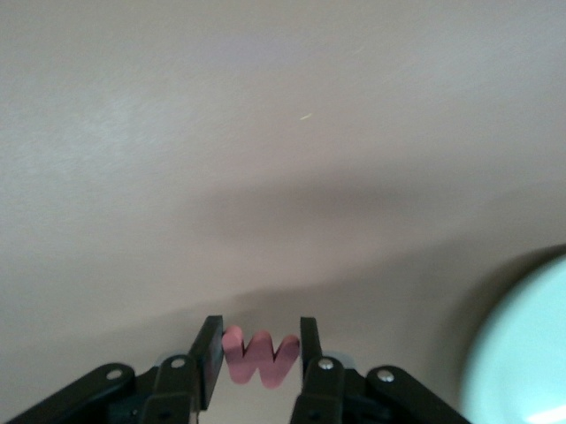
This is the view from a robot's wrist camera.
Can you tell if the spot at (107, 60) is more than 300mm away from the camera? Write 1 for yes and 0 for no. 0
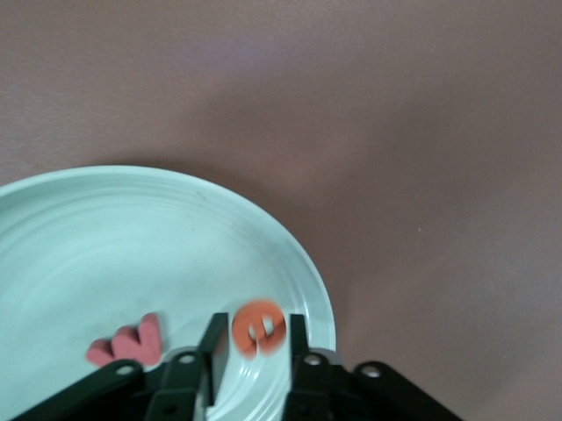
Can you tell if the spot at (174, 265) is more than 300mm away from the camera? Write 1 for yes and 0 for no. 0
